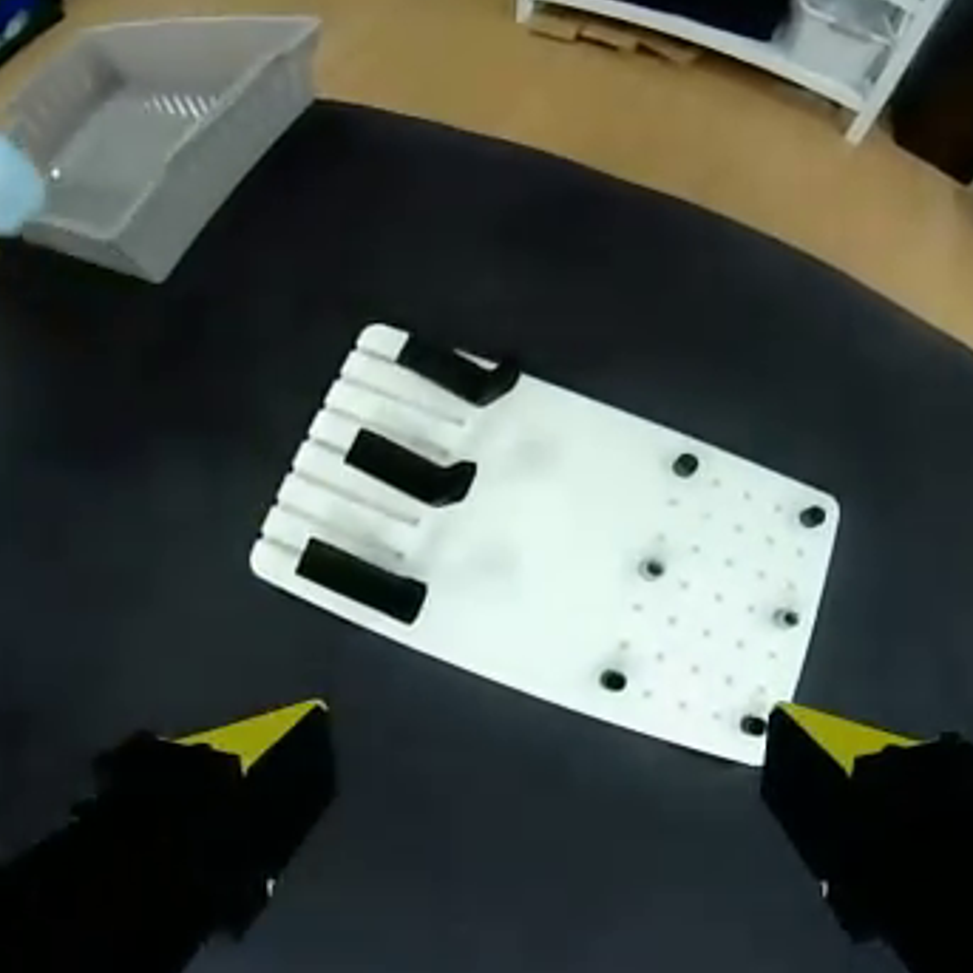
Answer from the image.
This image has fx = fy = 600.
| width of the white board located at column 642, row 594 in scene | 6.2 inches |
